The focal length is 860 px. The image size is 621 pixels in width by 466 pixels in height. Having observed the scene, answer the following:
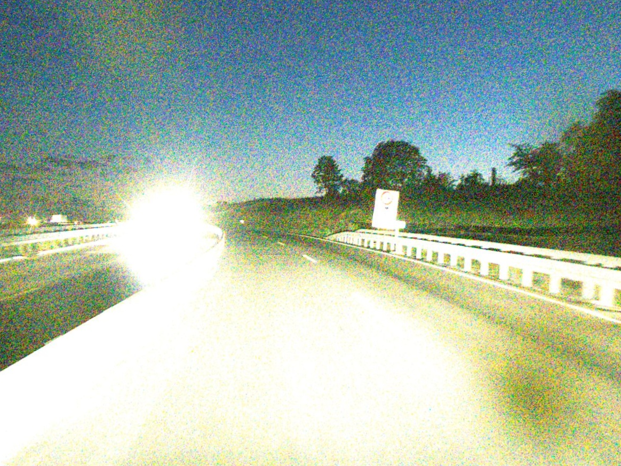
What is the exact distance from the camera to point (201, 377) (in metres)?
8.38

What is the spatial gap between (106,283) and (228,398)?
1308 cm

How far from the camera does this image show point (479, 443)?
19.6 ft

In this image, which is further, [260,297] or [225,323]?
[260,297]

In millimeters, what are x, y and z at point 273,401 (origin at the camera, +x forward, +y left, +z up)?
(7199, 310, -1334)

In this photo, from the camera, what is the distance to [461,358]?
31.4ft

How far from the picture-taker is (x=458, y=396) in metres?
7.56

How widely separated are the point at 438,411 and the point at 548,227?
1539 inches

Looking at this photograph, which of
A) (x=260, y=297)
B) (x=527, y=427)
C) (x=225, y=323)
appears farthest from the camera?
(x=260, y=297)

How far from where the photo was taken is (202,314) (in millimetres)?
13634

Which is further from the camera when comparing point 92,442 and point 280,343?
point 280,343

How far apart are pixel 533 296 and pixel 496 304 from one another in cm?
218

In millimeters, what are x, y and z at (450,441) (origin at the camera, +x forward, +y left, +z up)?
(6052, -973, -1387)

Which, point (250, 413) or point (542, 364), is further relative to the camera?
point (542, 364)

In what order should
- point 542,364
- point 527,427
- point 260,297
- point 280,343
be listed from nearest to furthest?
point 527,427 < point 542,364 < point 280,343 < point 260,297

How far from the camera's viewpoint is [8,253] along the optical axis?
32227mm

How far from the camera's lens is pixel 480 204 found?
60827mm

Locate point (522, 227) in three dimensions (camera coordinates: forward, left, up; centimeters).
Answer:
(4493, -1103, 31)

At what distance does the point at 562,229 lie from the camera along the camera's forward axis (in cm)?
4403

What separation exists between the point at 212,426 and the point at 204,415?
14.9 inches

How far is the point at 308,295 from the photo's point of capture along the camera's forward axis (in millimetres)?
17036

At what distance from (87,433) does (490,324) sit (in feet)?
26.0

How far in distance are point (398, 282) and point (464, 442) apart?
15046 mm
